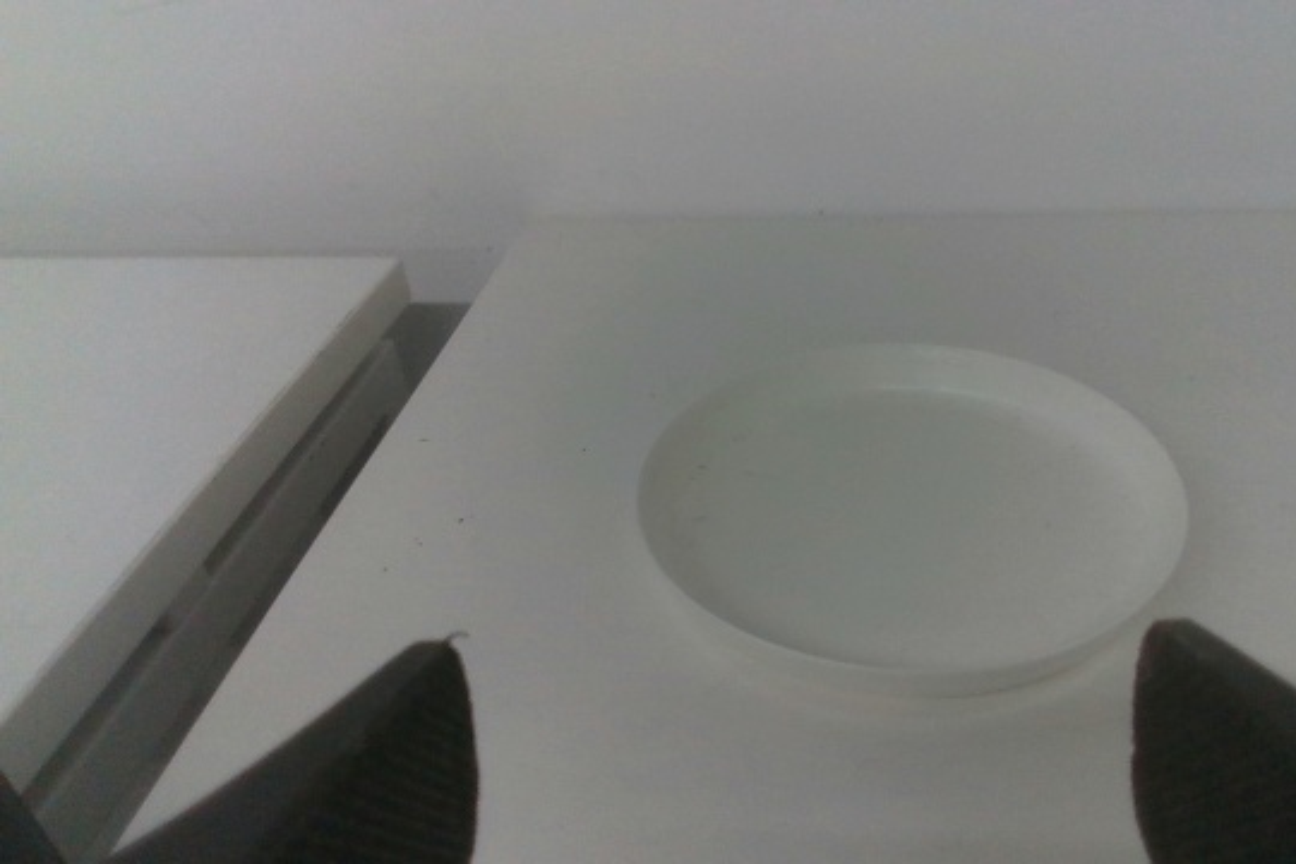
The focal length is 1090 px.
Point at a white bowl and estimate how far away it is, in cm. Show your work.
Position in the image: (913, 519)
Edge pixels: (664, 433), (1160, 589)
Size in pixels = sqrt((1160 - 664)**2 + (589 - 433)**2) = 520 px
Actual size ~ 18.4 cm
Distance = focal length * actual size / size in pixels = 1090 * 18.4 / 520 = 38.6 cm
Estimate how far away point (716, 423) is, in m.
0.430
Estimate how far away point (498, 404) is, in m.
0.463
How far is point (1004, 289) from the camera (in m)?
0.532
